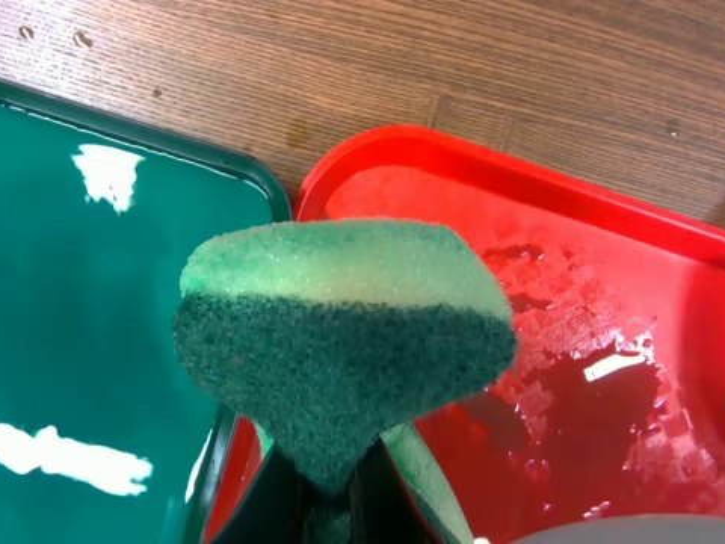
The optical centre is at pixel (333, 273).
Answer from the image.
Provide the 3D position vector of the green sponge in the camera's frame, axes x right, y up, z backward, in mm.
[1, -8, -70]
